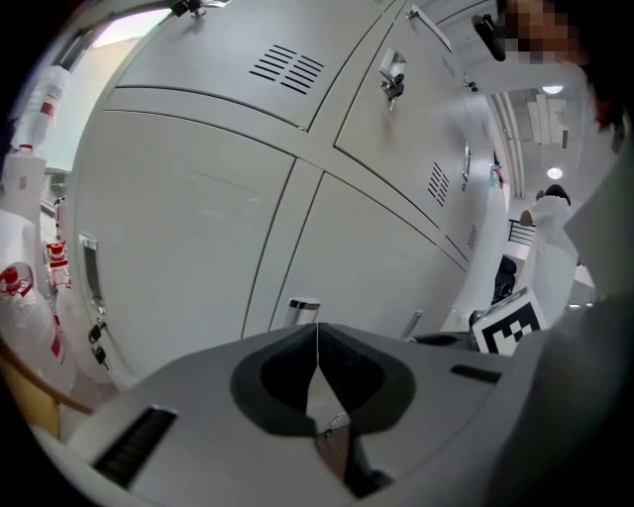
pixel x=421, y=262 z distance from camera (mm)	243
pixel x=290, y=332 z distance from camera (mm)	91
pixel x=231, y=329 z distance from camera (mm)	150
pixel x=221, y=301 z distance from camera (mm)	138
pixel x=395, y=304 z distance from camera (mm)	246
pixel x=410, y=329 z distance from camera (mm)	303
